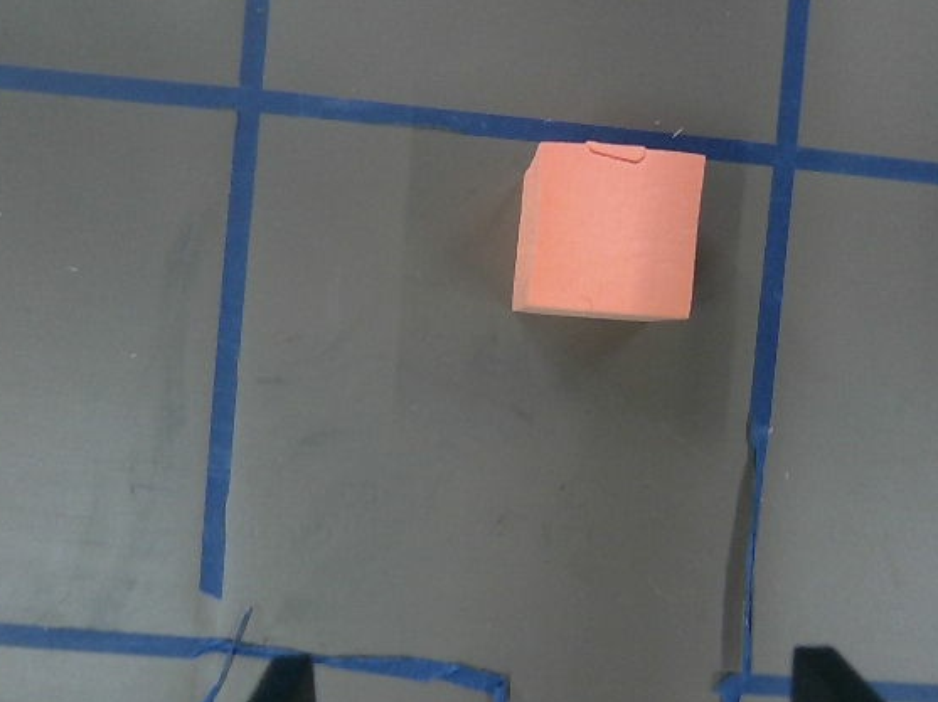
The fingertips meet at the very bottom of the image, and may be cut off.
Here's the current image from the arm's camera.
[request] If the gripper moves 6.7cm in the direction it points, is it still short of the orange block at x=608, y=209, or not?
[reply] yes
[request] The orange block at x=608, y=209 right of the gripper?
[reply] yes
